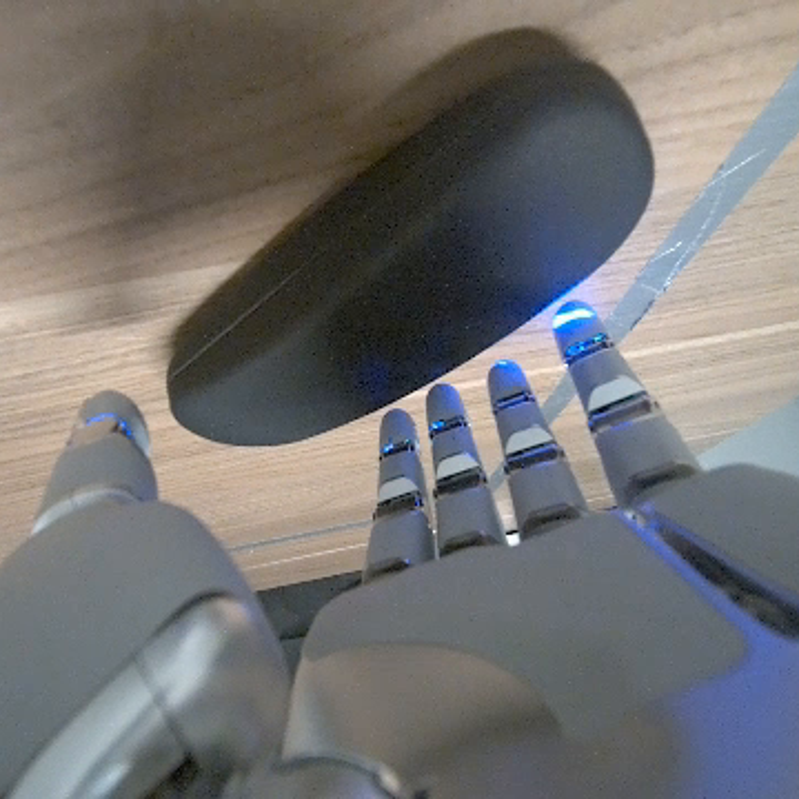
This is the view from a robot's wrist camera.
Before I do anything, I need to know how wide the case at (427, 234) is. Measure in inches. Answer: I'd estimate 2.6 in.
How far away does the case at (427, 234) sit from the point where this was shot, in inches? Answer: I'd estimate 4.7 in.
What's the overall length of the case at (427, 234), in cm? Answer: I'd guess 14.9 cm.
